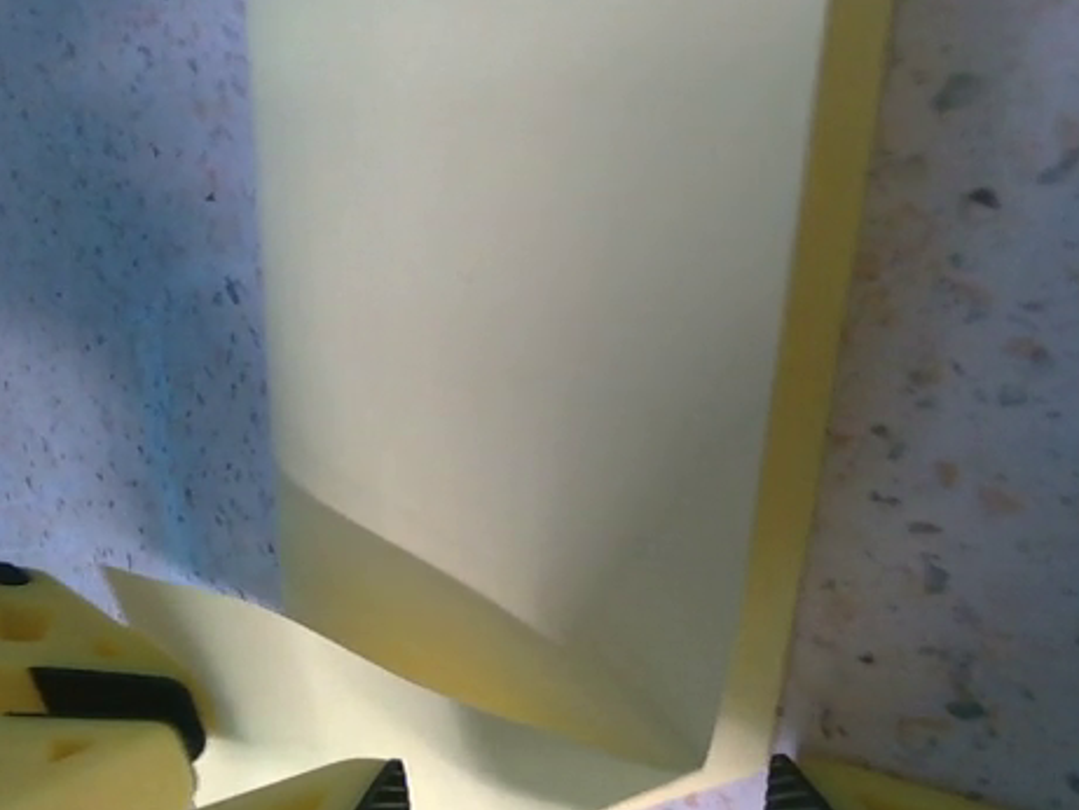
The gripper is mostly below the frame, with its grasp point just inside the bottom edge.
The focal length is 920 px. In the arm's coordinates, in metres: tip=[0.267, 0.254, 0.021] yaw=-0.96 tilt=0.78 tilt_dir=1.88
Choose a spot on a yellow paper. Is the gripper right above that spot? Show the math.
Yellow paper: at (562, 162)
Where the gripper would land: (677, 746)
Error right in the image ≈ -0.015 m
Error up in the image ≈ 0.063 m
Image right, in the arm's axes = (cos(yaw), sin(yaw)) = (cos(-0.96), sin(-0.96)) = (0.574, -0.819)
Image up, in the arm's axes = (-sin(yaw), cos(yaw)) = (0.819, 0.574)
Move = error right × image right + error up × image up = -0.015 × (0.574, -0.819) + 0.063 × (0.819, 0.574) = (0.043, 0.048) m
New position = tip + move = (0.267, 0.254) + (0.043, 0.048) = (0.310, 0.302) m
Distance to move = √(0.043² + 0.048²) = 0.064 m
Lined up (within 0.02 m)? 0.064 ≥ 0.02, so no
